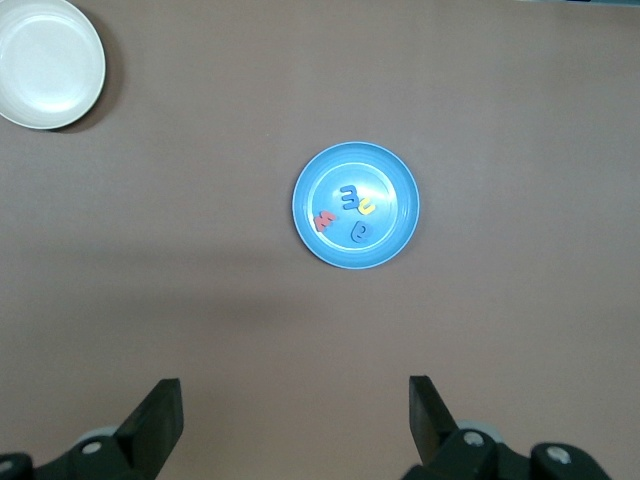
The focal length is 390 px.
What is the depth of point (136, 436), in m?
0.11
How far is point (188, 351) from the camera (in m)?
0.64
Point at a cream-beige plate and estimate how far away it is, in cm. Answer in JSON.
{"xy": [45, 60], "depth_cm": 59.9}
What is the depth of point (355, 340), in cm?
64.1
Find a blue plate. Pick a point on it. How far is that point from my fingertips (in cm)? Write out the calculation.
Where the fingertips would meet: pixel (296, 382), depth ≈ 16.4 cm
Blue plate: pixel (330, 170), depth ≈ 61.4 cm
Forward = object depth - fingertip depth = 61.4 - 16.4 = 45.0 cm
Right of the fingertips ≈ 2.4 cm
Down from the fingertips ≈ -17.2 cm
Total distance = sqrt(forward^2 + right^2 + down^2) = sqrt(45.0^2 + 2.4^2 + (-17.2)^2) = 48.2 cm
